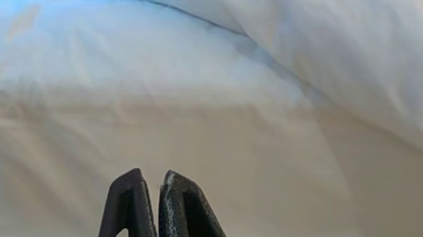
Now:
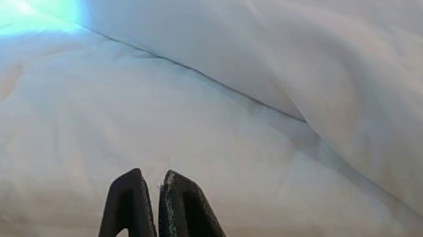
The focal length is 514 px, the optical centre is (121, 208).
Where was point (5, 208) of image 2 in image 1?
[30, 100]
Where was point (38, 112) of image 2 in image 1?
[52, 35]
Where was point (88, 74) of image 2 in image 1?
[89, 11]
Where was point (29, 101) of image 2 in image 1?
[46, 28]
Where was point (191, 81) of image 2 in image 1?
[166, 12]
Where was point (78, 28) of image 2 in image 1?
out of view
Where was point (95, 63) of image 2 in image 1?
[94, 5]
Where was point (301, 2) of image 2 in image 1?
out of view
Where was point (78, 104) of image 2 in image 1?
[82, 29]
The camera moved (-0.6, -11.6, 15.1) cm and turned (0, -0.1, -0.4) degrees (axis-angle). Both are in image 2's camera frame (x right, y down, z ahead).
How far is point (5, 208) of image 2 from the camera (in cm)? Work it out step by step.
Same point in image 1: (30, 100)
Lens distortion: small
With the camera's turn undone = (30, 100) rotated by (0, 0.1, 0.4) degrees = (32, 99)
Disparity in y = 99 - 208 = -109 px
Pixels from centre = 99 - 208 = -109 px
Depth = (focal length * move down - pixels from centre * move ahead) / disparity = (514 * (-11.6) - (-109) * 15.1) / (-109) = (-5962.4 - (-1645.9)) / (-109) = -4316.5 / (-109) = 39.6 cm
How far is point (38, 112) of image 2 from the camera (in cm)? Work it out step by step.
Same point in image 1: (52, 35)
Lens distortion: small
With the camera's turn undone = (52, 35) rotated by (0, 0.1, 0.4) degrees = (54, 35)
Disparity in y = 35 - 112 = -77 px
Pixels from centre = 35 - 208 = -173 px
Depth = (focal length * move down - pixels from centre * move ahead) / disparity = (514 * (-11.6) - (-173) * 15.1) / (-77) = (-5962.4 - (-2612.3)) / (-77) = -3350.1 / (-77) = 43.5 cm
